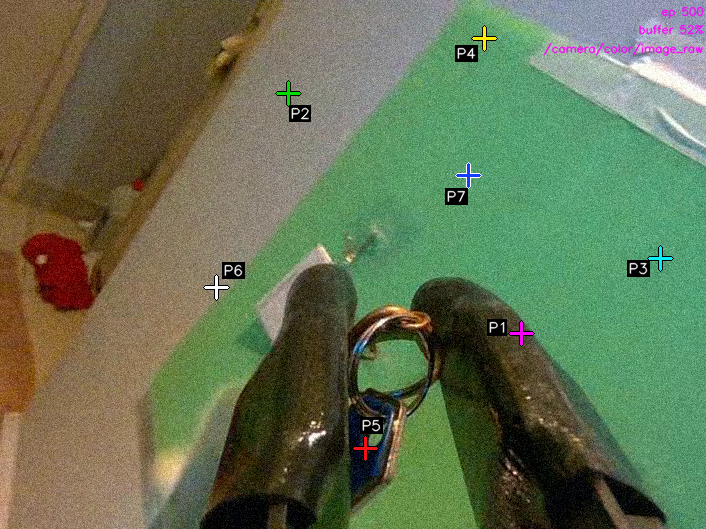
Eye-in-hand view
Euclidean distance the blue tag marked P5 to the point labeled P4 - 326 millimeters
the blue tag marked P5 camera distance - 89 millimeters
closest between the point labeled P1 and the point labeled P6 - the point labeled P1
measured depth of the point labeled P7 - 299 millimeters
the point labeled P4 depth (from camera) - 327 millimeters
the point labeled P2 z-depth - 516 millimeters
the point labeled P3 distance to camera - 213 millimeters
